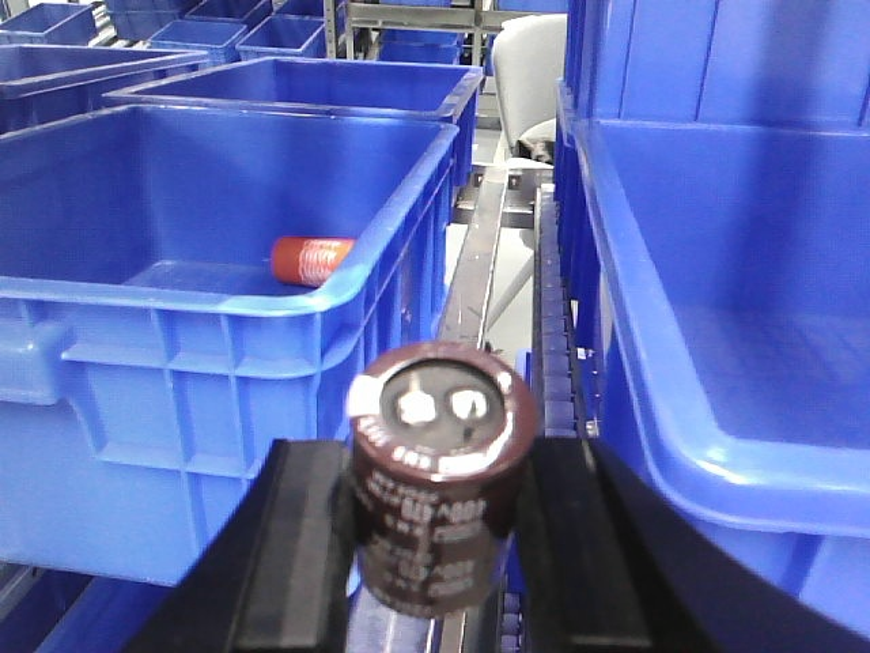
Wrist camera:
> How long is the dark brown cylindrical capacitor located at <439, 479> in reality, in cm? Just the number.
4.2
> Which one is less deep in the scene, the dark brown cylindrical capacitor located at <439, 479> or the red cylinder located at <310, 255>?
dark brown cylindrical capacitor
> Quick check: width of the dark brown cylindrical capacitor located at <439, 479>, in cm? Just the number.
2.4
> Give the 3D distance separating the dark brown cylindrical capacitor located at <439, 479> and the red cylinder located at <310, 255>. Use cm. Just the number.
58.5
